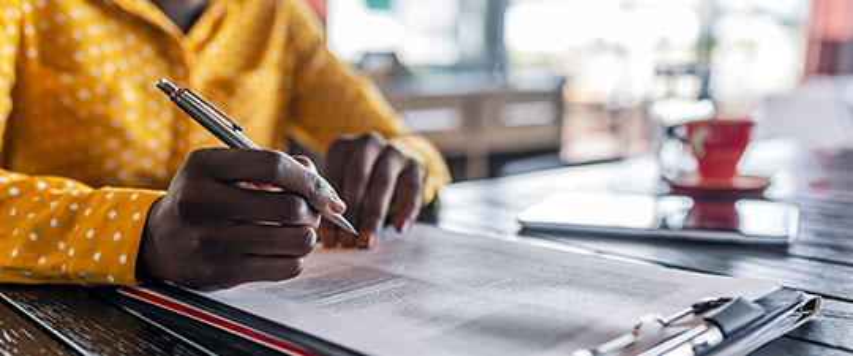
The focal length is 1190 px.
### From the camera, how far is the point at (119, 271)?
Around 26 inches.

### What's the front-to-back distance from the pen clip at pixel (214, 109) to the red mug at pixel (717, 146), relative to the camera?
Around 14 inches.

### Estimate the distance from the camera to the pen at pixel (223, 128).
Around 26 inches.

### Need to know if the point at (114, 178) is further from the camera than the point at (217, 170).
Yes.

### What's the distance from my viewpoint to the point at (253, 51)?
Around 45 inches.

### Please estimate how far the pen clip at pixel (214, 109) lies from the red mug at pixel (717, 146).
Around 20 inches.

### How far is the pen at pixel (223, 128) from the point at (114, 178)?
Around 14 inches.

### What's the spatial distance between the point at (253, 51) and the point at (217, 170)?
Around 21 inches.

